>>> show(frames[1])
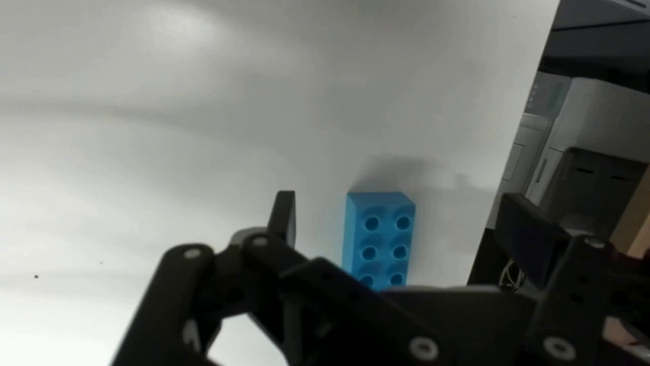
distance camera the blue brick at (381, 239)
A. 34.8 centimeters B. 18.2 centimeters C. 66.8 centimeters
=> B
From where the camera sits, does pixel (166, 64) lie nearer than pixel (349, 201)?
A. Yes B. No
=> A
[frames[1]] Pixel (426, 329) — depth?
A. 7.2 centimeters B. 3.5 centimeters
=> A
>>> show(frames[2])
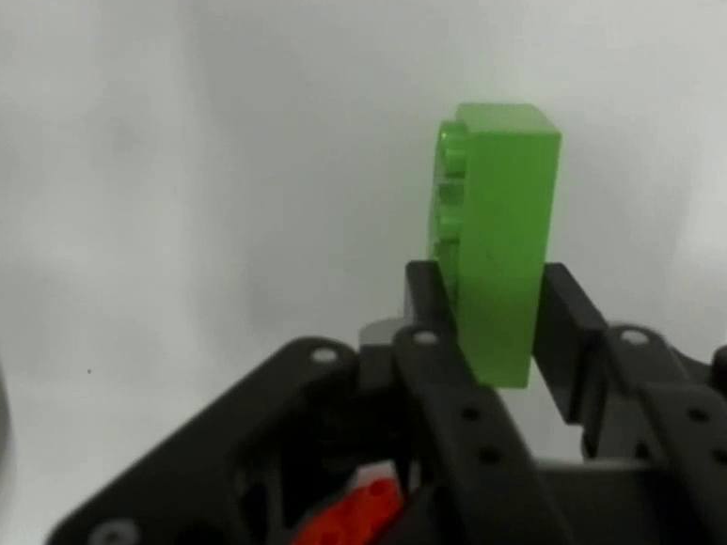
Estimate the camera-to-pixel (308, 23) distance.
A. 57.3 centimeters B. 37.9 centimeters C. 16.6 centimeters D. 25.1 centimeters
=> C
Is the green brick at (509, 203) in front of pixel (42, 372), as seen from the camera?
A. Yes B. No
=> A
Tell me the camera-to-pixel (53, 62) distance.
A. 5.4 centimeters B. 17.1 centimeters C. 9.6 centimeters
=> B
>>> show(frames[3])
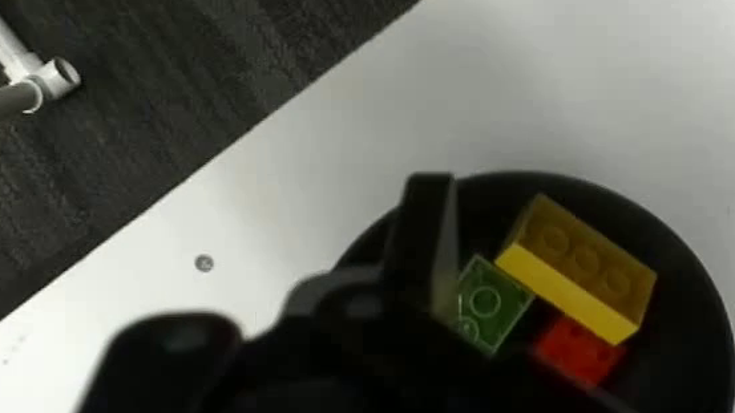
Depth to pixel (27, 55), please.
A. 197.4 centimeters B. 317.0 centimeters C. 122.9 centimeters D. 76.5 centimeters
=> C
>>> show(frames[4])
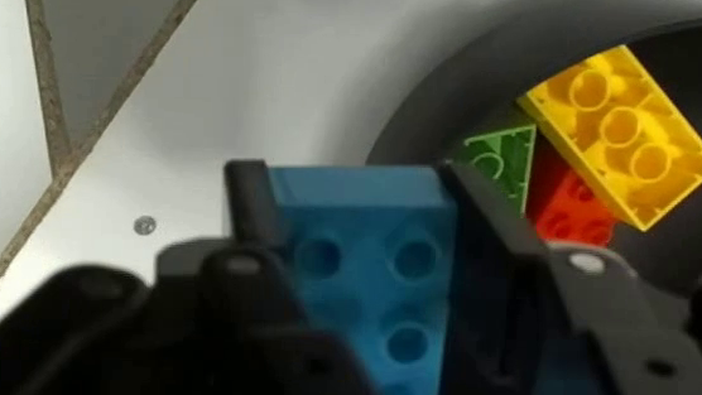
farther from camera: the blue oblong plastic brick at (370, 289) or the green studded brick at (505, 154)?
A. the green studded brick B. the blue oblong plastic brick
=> A
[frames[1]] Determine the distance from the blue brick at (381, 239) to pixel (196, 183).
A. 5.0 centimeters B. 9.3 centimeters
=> B
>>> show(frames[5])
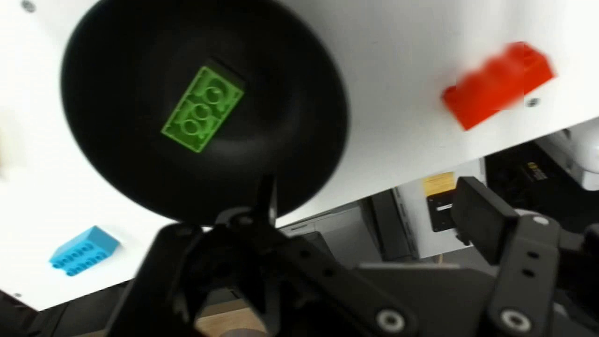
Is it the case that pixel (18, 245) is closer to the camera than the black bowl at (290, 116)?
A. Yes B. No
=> B
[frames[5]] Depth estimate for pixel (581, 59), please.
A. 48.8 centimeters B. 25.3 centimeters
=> B
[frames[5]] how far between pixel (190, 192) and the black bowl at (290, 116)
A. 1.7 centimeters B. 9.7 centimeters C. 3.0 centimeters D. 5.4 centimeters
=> B
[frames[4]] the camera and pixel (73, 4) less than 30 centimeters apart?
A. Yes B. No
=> B
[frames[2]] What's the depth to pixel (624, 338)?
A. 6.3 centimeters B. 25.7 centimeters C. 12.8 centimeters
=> C
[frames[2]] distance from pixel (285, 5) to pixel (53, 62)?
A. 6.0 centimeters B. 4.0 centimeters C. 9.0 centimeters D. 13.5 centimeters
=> A
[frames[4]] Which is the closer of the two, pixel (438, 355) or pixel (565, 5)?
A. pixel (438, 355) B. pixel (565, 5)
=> A
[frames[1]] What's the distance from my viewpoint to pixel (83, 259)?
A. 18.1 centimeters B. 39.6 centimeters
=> A
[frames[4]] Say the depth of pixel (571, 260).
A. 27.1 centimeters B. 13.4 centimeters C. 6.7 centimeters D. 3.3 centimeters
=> B
